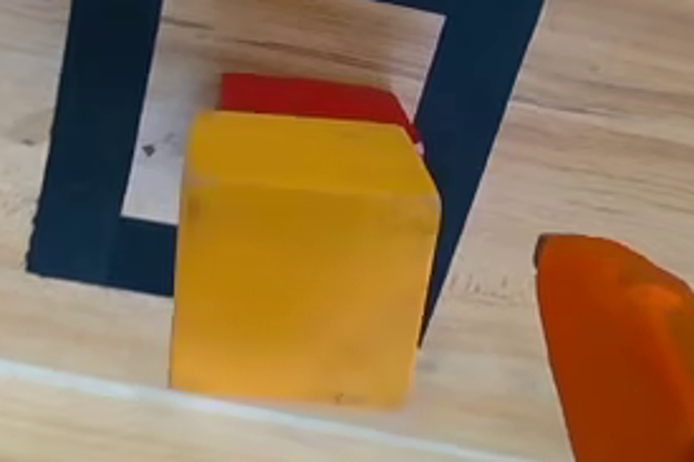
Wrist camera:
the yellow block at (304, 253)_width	4.0 cm
